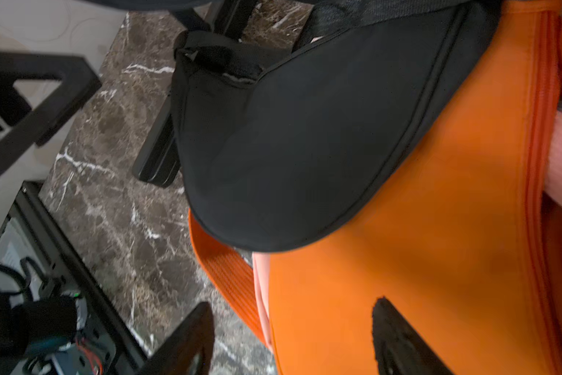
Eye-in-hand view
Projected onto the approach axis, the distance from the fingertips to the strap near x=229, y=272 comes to 12.8 centimetres.
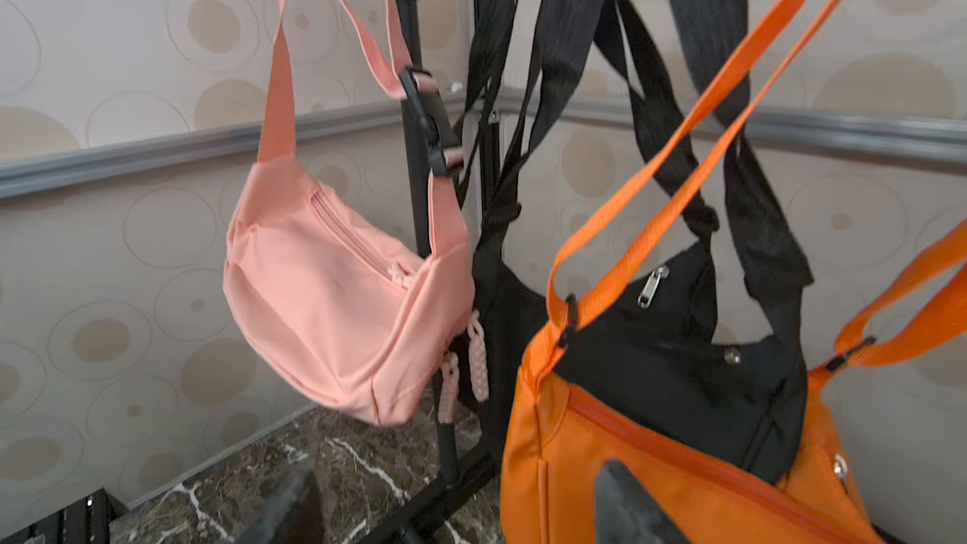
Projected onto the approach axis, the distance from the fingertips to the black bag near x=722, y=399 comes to 14.6 centimetres.
